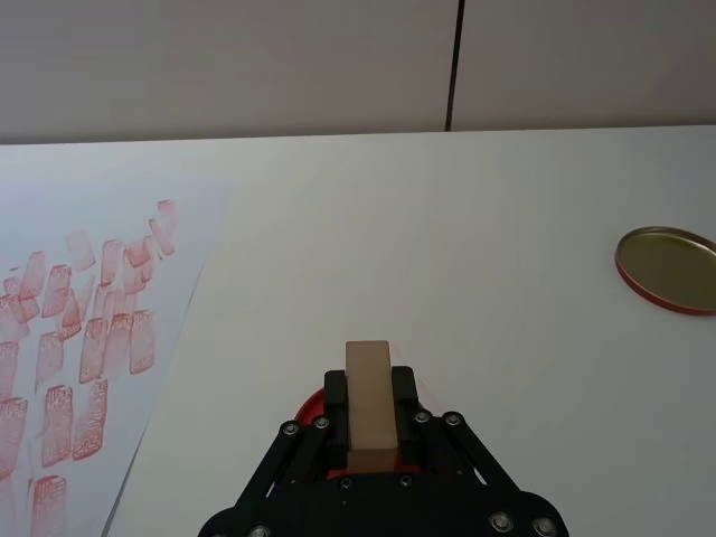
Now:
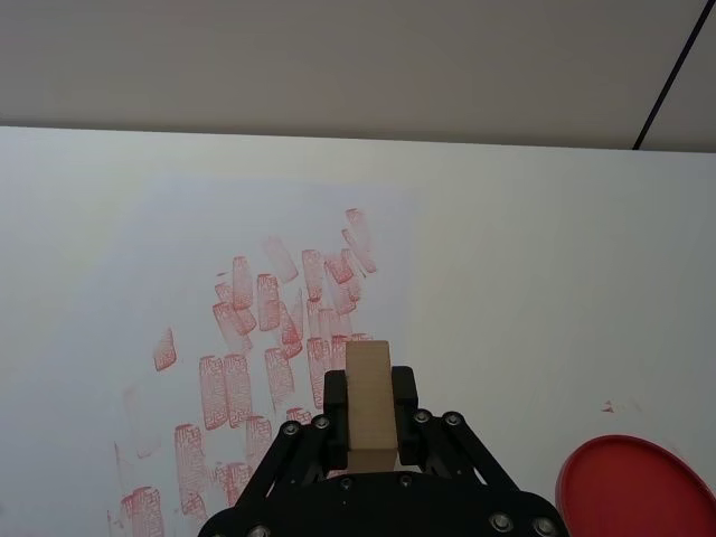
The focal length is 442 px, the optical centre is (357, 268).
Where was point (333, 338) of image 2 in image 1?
[115, 317]
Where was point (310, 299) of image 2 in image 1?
[101, 284]
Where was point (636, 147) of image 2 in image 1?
[447, 127]
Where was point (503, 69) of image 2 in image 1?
[304, 62]
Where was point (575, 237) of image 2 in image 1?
[371, 208]
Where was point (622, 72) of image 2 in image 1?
[408, 58]
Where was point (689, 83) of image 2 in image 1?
[469, 66]
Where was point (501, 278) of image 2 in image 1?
[293, 249]
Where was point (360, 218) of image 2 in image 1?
[170, 207]
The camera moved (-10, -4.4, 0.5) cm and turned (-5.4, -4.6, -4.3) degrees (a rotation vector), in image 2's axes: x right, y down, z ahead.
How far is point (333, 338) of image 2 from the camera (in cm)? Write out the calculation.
In image 1: (115, 317)
Lens distortion: small
Without the rotation = (115, 317) rotated by (5.4, 4.6, 4.3) degrees = (159, 258)
Disparity in x = 159 - 333 = -174 px
Pixels from centre = 159 - 357 = -198 px
Depth = (focal length * move right - pixels from centre * move ahead) / disparity = (442 * (-10) - (-198) * 0.5) / (-174) = (-4420 - (-99)) / (-174) = -4321 / (-174) = 24.8 cm
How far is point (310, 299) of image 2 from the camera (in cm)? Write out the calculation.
In image 1: (101, 284)
Lens distortion: small
Without the rotation = (101, 284) rotated by (5.4, 4.6, 4.3) degrees = (147, 225)
Disparity in x = 147 - 310 = -163 px
Pixels from centre = 147 - 357 = -210 px
Depth = (focal length * move right - pixels from centre * move ahead) / disparity = (442 * (-10) - (-210) * 0.5) / (-163) = (-4420 - (-105)) / (-163) = -4315 / (-163) = 26.5 cm
